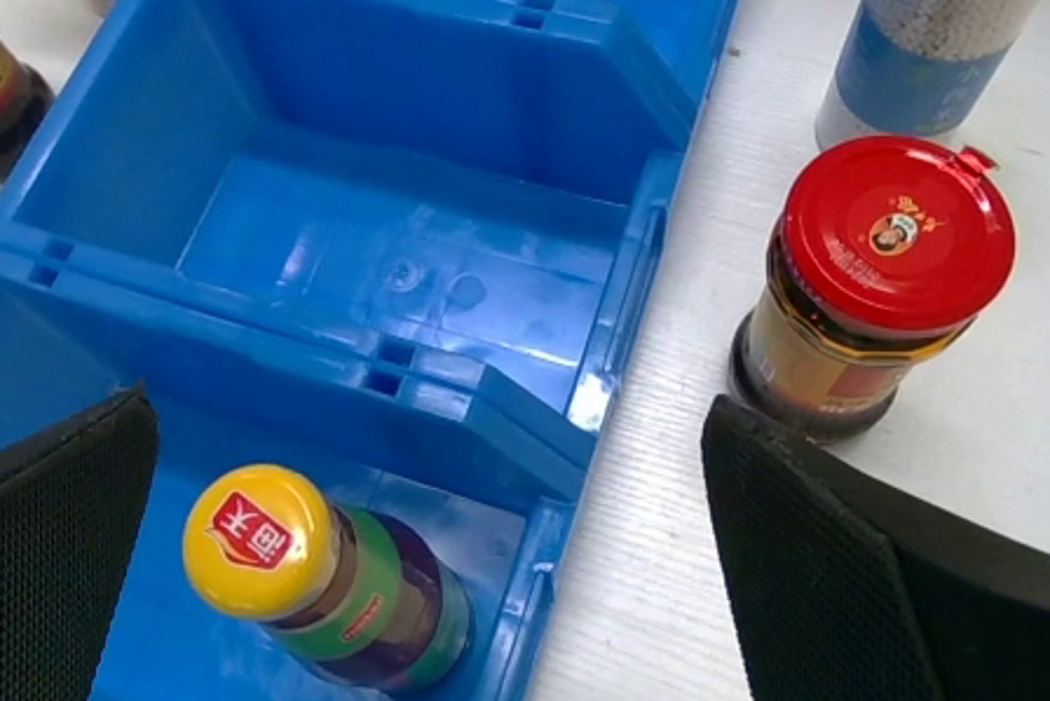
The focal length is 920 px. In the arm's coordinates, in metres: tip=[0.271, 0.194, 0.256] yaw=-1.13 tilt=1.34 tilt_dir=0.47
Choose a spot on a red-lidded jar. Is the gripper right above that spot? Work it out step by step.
Red-lidded jar: pixel (894, 240)
Spot straight below the gripper: (521, 595)
Gap right in the picture: about 0.118 m
Gap up in the picture: about 0.087 m
Picture right, in the arm's axes = (cos(yaw), sin(yaw)) = (cos(-1.13), sin(-1.13)) = (0.427, -0.904)
Picture up, in the arm's axes = (-sin(yaw), cos(yaw)) = (0.904, 0.427)
Move = gap right * picture right + gap up * picture up = 0.118 * (0.427, -0.904) + 0.087 * (0.904, 0.427) = (0.129, -0.070) m
Goal = tip + move = (0.271, 0.194) + (0.129, -0.070) = (0.400, 0.124) m
Distance to move = sqrt(0.129^2 + (-0.070)^2) = 0.147 m
Lined up (within 0.02 m)? 0.147 >= 0.02, so no
